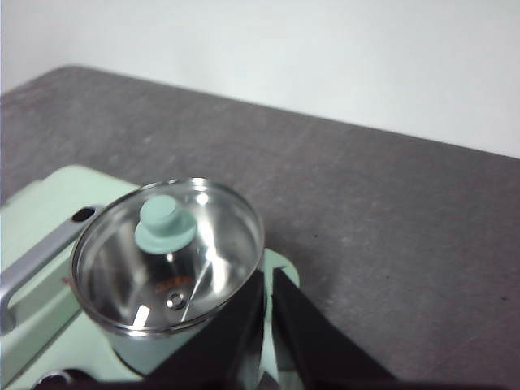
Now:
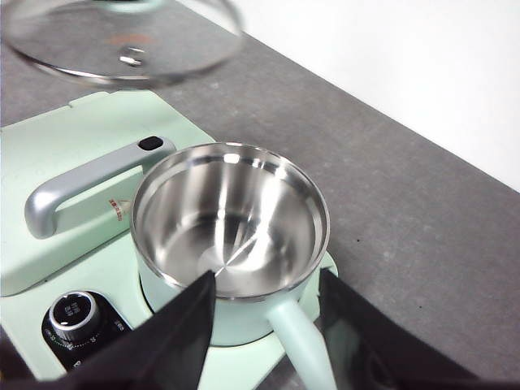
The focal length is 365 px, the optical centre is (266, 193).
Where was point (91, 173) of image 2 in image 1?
[32, 259]
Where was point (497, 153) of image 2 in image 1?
[418, 117]
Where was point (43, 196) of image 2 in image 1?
out of view
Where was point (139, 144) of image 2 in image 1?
[73, 218]
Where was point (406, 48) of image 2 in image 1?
[306, 52]
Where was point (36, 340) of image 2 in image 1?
out of view
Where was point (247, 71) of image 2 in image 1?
[175, 117]
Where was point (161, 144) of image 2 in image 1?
[93, 211]
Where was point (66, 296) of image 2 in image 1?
[40, 381]
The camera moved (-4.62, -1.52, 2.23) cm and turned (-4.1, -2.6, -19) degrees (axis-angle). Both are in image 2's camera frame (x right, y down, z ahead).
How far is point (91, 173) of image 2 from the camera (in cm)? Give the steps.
Match in image 1: (32, 259)
Lens distortion: small
Without the rotation = (32, 259) rotated by (4.1, 2.6, 19) degrees = (51, 157)
Parallax in x = 51 - 91 = -40 px
Pixels from centre = 51 - 266 = -215 px
Depth = (focal length · move right - pixels from centre · move ahead) / parallax = (365 · (-4.62) - (-215) · 2.23) / (-40) = (-1686.3 - (-479.45)) / (-40) = -1206.85 / (-40) = 30.2 cm
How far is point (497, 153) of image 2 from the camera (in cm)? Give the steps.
Match in image 1: (418, 117)
Lens distortion: small
Without the rotation = (418, 117) rotated by (4.1, 2.6, 19) degrees = (461, 147)
Parallax in x = 461 - 497 = -36 px
Pixels from centre = 461 - 266 = 195 px
Depth = (focal length · move right - pixels from centre · move ahead) / parallax = (365 · (-4.62) - 195 · 2.23) / (-36) = (-1686.3 - 434.85) / (-36) = -2121.15 / (-36) = 58.9 cm
